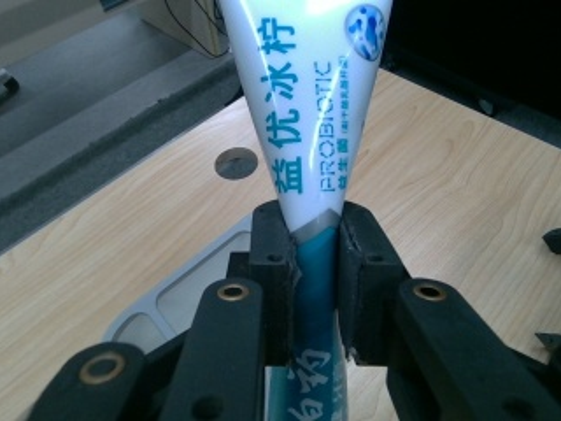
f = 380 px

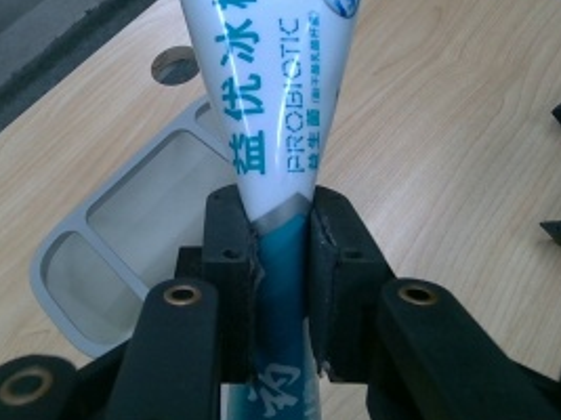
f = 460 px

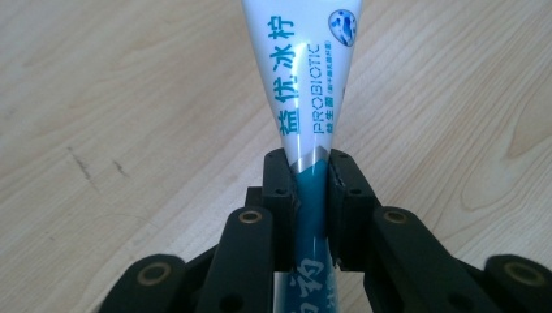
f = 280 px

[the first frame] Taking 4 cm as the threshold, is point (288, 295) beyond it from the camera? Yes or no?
Yes.

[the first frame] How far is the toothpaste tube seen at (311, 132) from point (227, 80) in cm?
It comes to 157.8 cm.

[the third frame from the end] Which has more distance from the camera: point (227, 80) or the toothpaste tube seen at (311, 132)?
Point (227, 80).

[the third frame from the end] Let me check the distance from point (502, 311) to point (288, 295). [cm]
Roughly 30.7 cm in a straight line.

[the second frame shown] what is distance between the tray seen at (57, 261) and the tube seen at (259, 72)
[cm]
roughly 17.8 cm

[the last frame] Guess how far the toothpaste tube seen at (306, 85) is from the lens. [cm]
It's 8.6 cm away.

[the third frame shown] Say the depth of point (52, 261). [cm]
Approximately 18.2 cm.

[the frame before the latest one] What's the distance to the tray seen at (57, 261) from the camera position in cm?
Approximately 21.8 cm.

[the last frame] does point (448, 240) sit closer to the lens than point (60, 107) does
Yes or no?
Yes.

